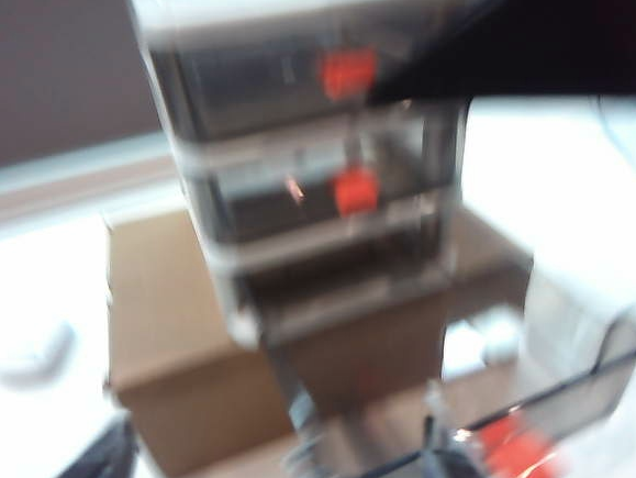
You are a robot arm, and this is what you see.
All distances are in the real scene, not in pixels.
<question>what is distance between the spot at pixel (68, 285) and the spot at pixel (412, 343)
Reply in plain English.</question>
<answer>Straight-line distance, the spot at pixel (68, 285) to the spot at pixel (412, 343): 32.6 centimetres.</answer>
<question>Which one is less deep in the scene, the spot at pixel (385, 309) or the spot at pixel (257, 232)? Answer in a sentence.</question>
<answer>Out of the spot at pixel (385, 309) and the spot at pixel (257, 232), closest to the camera is the spot at pixel (257, 232).</answer>
<question>Which one's nearer, the spot at pixel (412, 343) or the spot at pixel (540, 290)? Answer in a sentence.</question>
<answer>Measured from the camera, the closer of the spot at pixel (412, 343) and the spot at pixel (540, 290) is the spot at pixel (412, 343).</answer>
